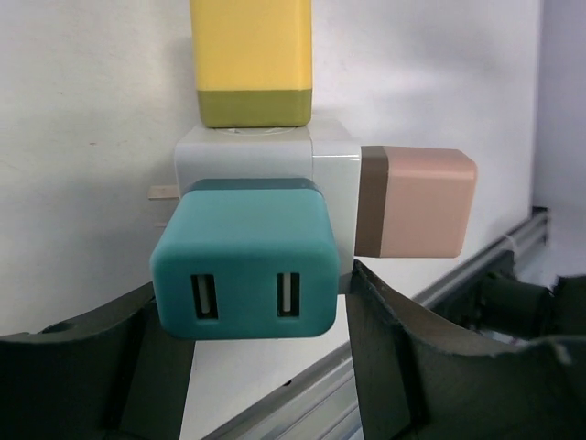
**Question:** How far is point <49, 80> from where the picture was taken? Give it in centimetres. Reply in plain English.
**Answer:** In camera coordinates, point <49, 80> has a depth of 13.1 centimeters.

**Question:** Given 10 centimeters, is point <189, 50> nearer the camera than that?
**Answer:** Nope

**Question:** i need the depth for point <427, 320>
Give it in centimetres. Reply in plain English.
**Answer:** Looking through the camera, point <427, 320> is about 8.4 centimeters away.

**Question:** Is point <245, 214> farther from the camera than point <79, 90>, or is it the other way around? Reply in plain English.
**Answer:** In this photo, of point <245, 214> and point <79, 90>, the more distant one is point <79, 90>.

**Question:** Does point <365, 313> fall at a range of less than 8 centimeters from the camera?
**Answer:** Nope

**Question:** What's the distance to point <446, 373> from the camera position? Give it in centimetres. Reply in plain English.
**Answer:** The depth of point <446, 373> is 5.2 centimeters.

